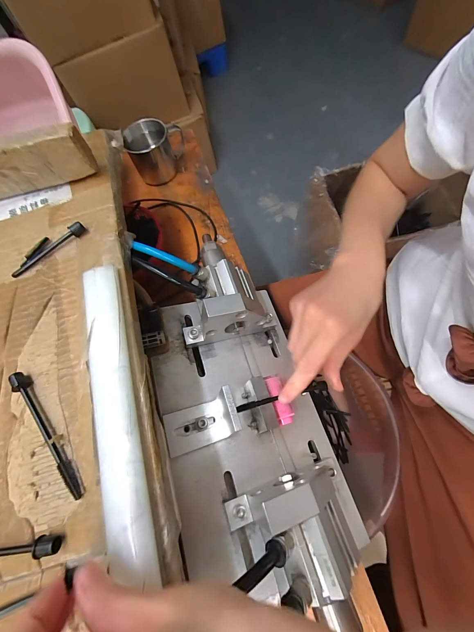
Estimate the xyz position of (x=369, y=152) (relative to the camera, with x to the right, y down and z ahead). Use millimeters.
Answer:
(910, -1118, 1821)

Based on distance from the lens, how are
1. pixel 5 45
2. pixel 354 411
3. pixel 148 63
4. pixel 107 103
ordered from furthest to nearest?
pixel 107 103, pixel 148 63, pixel 354 411, pixel 5 45

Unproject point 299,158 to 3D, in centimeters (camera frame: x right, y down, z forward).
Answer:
(41.3, -104.1, 175.8)

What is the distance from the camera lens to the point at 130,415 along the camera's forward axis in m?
0.174

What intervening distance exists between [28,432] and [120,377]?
7.9cm

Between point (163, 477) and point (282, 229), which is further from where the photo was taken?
point (282, 229)

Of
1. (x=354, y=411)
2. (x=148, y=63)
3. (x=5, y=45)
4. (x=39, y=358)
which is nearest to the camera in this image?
(x=39, y=358)

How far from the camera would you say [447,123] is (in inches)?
8.83

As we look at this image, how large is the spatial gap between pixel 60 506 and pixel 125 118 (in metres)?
1.487

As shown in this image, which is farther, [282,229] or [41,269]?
[282,229]

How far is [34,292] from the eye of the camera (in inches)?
8.98

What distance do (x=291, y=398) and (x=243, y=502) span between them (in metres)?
0.096

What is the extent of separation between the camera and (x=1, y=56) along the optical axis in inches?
13.50

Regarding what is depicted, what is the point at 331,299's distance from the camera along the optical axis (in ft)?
0.736

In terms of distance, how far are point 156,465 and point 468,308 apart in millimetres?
367

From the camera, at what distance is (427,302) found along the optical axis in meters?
0.368

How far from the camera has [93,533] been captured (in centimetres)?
16.1

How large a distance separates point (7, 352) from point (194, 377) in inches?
6.21

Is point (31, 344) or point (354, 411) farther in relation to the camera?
point (354, 411)

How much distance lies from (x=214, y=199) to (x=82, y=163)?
217 millimetres

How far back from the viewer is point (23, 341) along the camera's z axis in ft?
0.698

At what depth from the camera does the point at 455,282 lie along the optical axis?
0.320 m

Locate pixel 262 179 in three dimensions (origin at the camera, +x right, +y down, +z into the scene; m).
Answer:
(0.158, -0.841, 1.638)
